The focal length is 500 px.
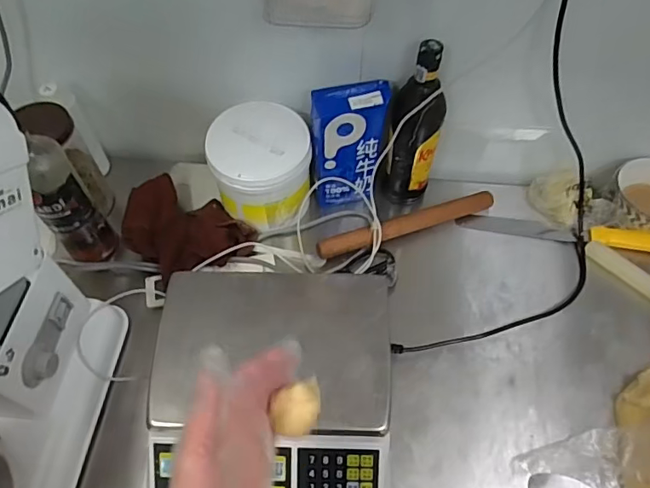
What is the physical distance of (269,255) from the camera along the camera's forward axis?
78.5 cm

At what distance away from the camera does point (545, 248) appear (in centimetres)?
82.8

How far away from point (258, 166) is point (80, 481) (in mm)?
481

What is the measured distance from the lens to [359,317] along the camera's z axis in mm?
616

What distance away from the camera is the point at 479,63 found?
2.326 feet

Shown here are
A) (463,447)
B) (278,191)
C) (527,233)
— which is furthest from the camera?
(527,233)

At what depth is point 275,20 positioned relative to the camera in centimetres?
59.5

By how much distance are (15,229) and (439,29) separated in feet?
1.916

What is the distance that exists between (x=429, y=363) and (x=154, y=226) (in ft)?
1.488

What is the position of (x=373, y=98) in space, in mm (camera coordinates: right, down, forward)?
(68, -205, 710)

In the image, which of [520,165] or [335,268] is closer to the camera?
[335,268]

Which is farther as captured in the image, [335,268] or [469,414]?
[335,268]

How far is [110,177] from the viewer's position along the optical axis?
0.950 metres

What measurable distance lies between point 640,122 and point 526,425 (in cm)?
57.0

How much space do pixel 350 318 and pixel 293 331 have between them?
0.237 ft

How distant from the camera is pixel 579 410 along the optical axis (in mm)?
667

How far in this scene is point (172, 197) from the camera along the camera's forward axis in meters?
0.815

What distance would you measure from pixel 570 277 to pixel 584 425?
0.226 metres

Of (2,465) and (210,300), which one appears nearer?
(2,465)

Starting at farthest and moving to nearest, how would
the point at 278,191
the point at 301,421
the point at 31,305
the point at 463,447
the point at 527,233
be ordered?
1. the point at 527,233
2. the point at 278,191
3. the point at 463,447
4. the point at 31,305
5. the point at 301,421

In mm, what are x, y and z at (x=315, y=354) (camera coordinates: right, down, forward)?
(-11, 130, 593)

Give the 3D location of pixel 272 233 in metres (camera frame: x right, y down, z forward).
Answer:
(-0.087, -0.018, 0.823)

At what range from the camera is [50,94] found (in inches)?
30.18
